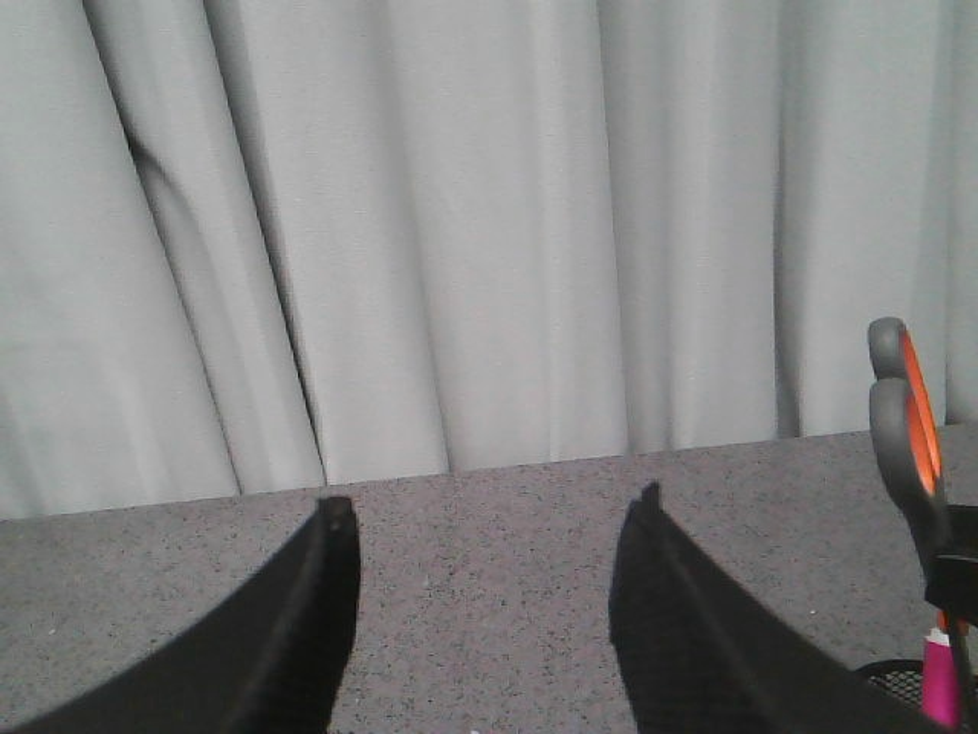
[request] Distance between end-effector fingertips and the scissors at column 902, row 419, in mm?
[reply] 203 mm
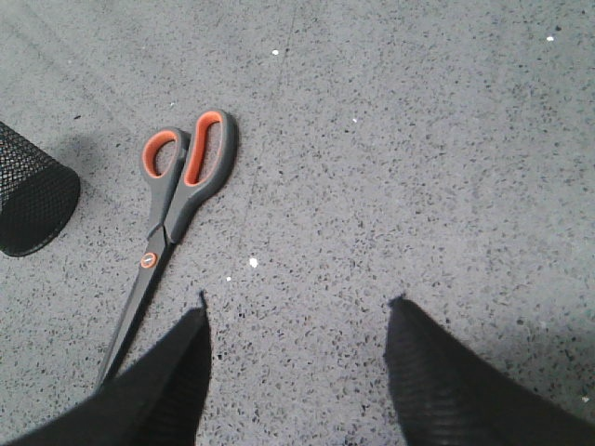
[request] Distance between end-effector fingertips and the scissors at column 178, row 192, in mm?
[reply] 211 mm
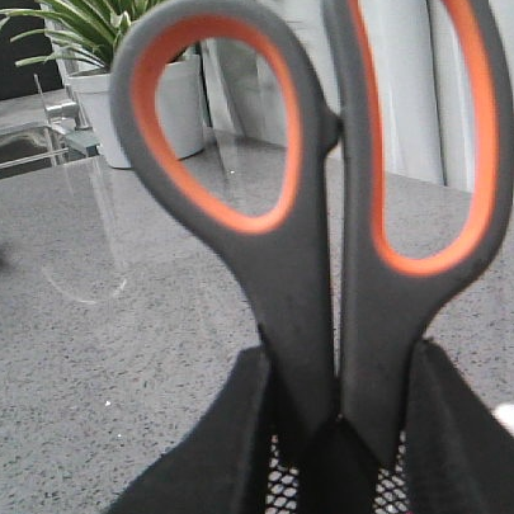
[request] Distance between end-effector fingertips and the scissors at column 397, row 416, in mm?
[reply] 15 mm
